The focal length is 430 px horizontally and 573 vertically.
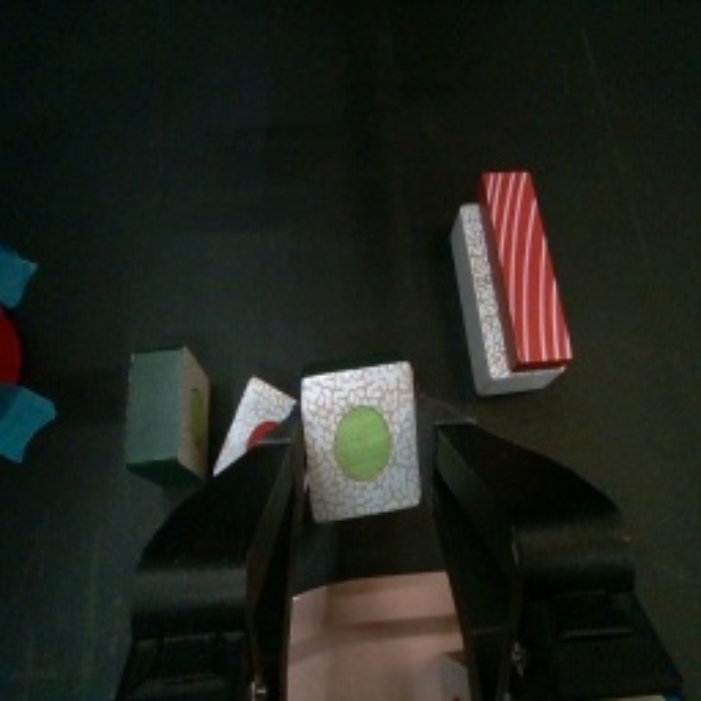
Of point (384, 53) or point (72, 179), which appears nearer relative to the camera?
point (72, 179)

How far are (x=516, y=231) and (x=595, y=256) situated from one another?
0.227 feet

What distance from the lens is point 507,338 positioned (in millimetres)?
184

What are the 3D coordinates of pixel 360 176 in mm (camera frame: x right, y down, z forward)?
(4, -73, 235)

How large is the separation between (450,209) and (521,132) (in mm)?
61

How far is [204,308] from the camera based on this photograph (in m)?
0.212

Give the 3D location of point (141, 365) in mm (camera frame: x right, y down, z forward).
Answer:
(-82, 3, 166)

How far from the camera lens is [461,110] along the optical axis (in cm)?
24.9

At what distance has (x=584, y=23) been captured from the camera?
0.272 m

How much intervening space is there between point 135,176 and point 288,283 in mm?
97

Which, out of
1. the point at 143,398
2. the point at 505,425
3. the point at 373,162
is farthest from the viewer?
the point at 373,162

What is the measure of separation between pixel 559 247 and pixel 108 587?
0.816ft

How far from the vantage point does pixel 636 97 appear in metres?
0.258

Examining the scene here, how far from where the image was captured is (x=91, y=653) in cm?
17.2

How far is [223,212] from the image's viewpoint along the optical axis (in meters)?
0.226

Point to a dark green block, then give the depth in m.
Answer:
[165, 414], 0.162 m

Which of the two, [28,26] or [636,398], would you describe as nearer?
[636,398]

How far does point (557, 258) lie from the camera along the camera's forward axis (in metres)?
0.227
